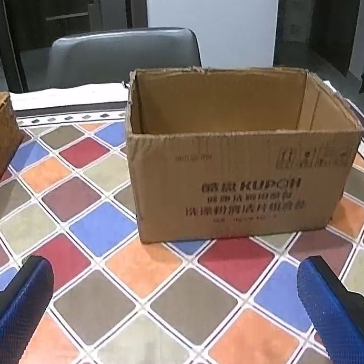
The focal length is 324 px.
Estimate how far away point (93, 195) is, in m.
0.43
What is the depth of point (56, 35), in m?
3.10
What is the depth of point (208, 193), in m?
0.31
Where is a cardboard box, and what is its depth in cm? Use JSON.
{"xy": [239, 160], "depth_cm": 28.6}
